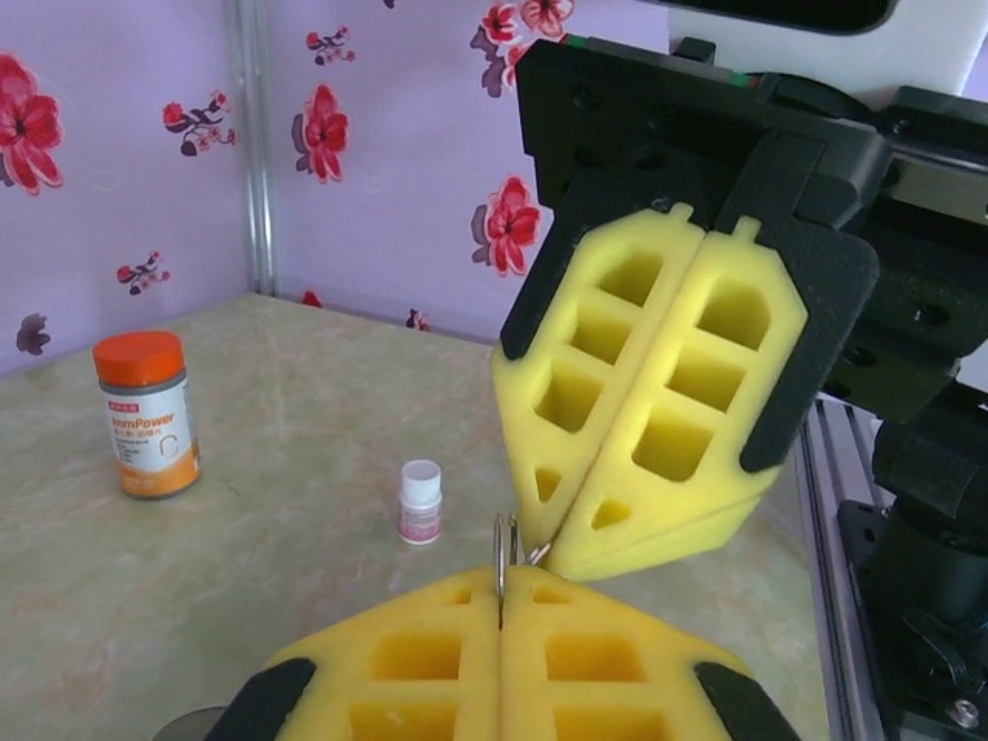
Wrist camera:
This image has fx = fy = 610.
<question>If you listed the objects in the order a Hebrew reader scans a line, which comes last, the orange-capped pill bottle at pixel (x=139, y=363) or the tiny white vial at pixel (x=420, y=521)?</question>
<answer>The orange-capped pill bottle</answer>
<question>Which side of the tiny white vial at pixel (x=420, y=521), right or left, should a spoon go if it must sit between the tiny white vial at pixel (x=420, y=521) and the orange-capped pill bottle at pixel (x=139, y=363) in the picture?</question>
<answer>Left</answer>
